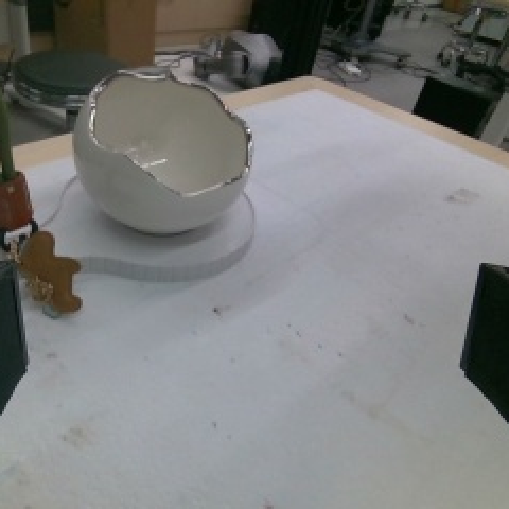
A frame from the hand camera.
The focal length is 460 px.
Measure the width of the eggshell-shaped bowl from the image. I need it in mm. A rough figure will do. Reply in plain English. The width of the eggshell-shaped bowl is 122 mm.
